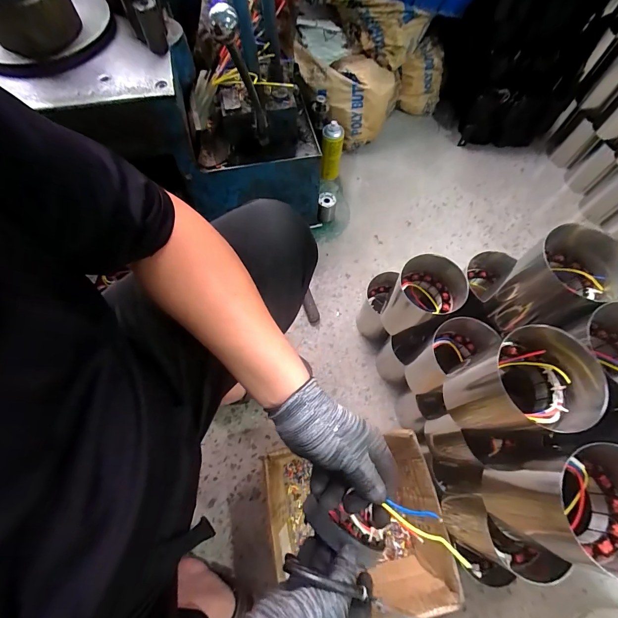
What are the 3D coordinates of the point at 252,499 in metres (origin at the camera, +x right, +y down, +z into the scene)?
(-0.122, 0.411, 0.740)

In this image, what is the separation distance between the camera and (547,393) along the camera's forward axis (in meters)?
0.447

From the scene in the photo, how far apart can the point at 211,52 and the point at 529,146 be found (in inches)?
40.92

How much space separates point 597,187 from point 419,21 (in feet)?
2.429

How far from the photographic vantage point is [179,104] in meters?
0.635

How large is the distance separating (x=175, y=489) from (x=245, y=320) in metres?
0.225

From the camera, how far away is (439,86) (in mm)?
1192

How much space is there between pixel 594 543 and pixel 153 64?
97.6cm

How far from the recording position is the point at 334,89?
1028 millimetres

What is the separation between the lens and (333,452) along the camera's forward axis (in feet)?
1.059

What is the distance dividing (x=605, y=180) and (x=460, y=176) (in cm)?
40.3

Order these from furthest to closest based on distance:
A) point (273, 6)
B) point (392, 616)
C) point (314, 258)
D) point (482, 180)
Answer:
point (482, 180) → point (273, 6) → point (392, 616) → point (314, 258)

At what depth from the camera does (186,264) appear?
347 mm

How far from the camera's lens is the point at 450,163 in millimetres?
1148

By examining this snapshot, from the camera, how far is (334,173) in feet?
3.419

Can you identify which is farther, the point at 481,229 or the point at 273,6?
the point at 481,229

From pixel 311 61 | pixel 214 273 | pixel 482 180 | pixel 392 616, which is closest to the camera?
pixel 214 273

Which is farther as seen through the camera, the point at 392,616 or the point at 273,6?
the point at 273,6

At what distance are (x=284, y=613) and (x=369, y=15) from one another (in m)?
1.303

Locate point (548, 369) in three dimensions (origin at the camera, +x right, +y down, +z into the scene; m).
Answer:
(0.313, 0.079, 0.448)

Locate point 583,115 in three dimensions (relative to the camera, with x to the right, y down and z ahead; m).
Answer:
(0.877, -0.619, 1.097)

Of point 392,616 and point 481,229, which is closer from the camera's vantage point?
point 392,616

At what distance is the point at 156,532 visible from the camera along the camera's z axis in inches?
14.42
